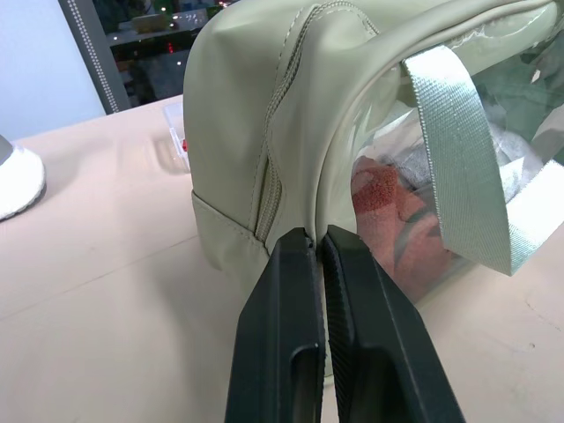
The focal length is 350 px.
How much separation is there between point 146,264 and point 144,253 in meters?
0.01

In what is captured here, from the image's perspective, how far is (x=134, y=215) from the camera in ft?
1.02

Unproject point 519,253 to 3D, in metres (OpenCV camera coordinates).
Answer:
(0.092, 0.016, 0.134)

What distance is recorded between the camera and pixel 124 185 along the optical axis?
14.15 inches

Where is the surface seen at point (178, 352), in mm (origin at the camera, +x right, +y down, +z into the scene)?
(-57, 77, 190)

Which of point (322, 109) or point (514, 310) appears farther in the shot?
point (514, 310)

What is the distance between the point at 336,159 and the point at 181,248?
19.9 cm

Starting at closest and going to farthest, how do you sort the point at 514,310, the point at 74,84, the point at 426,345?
1. the point at 426,345
2. the point at 514,310
3. the point at 74,84

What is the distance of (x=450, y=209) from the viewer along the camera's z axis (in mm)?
115

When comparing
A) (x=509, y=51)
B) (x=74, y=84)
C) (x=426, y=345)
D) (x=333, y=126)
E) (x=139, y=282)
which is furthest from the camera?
(x=74, y=84)

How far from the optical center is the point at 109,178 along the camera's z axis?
376mm

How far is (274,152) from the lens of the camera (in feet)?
0.41

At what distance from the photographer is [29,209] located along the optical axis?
341mm

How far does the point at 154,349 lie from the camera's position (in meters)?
0.19

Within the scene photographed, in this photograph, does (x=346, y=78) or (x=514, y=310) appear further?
(x=514, y=310)

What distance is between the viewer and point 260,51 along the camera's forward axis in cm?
12.3

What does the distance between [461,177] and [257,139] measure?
7.3 centimetres

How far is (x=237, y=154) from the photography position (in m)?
0.15

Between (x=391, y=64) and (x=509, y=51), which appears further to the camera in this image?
(x=509, y=51)

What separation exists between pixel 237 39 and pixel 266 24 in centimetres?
1.3

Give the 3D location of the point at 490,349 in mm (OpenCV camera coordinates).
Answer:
(103, 67, 169)

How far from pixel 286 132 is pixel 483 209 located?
70 mm

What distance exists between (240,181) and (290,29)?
0.06 meters
